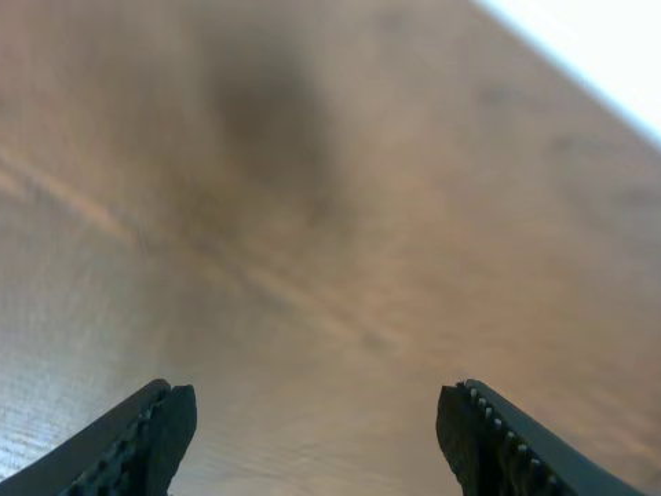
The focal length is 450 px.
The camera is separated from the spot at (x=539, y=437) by 0.07 m.
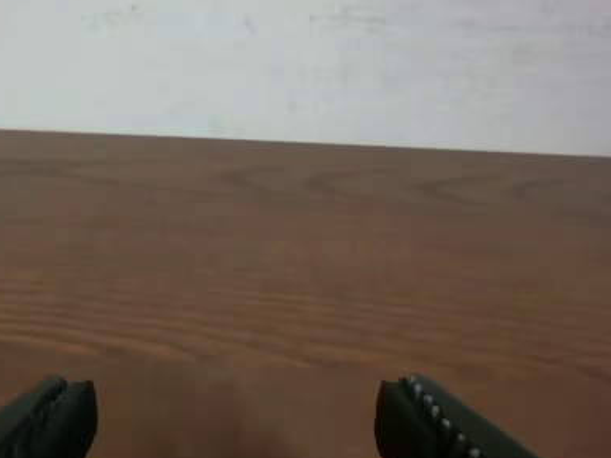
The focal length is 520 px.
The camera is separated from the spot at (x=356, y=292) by 0.39 m.
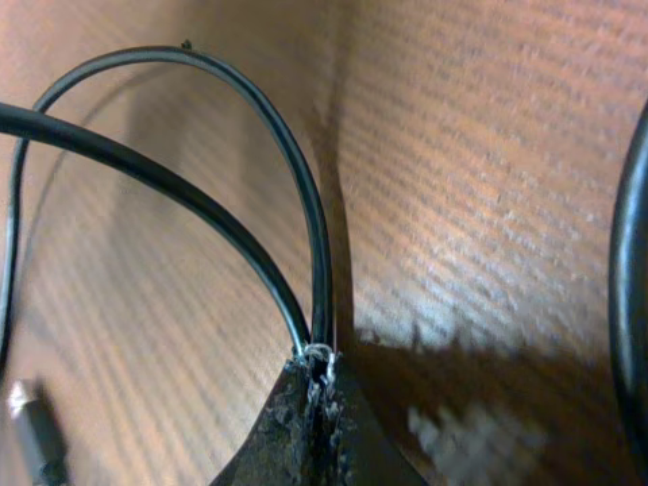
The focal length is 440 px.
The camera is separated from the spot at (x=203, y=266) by 0.13 m.
